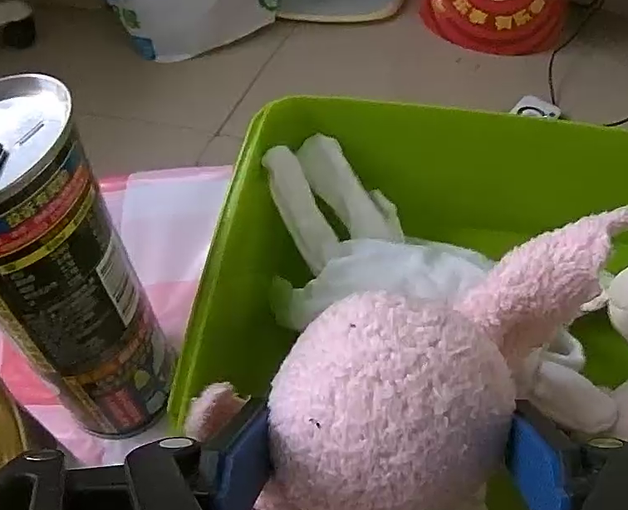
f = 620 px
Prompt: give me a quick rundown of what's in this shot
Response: A gripper with blue pads is at a fuzzy pink plush toy over a green bin holding white soft items, with a dark can to the left and a tiled floor behind.

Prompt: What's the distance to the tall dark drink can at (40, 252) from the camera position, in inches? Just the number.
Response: 6.0

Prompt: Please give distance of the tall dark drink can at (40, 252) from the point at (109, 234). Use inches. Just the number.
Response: 1.1

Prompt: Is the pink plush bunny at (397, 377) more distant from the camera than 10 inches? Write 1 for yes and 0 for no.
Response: 0

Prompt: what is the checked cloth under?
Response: The pink and white cloth is under the dark can and the green bin.

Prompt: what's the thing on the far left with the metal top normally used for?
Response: It's a can, normally used for holding a drink or packaged food.

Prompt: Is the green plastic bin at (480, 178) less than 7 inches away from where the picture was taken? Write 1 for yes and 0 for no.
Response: 0

